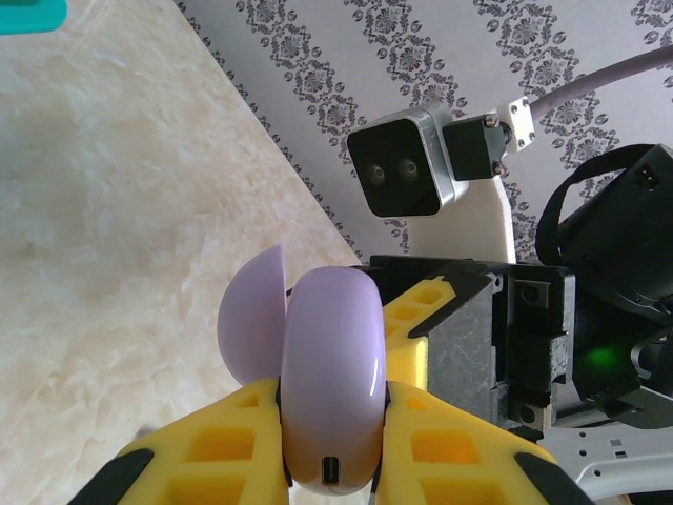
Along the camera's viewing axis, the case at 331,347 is 7.4 centimetres out.
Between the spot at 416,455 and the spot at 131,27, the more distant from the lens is the spot at 131,27.
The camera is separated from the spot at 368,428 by 7.3 centimetres.
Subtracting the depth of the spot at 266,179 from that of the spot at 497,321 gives -37.5 centimetres.
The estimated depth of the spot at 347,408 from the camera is 7.2 centimetres.
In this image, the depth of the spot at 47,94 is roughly 32.6 centimetres.
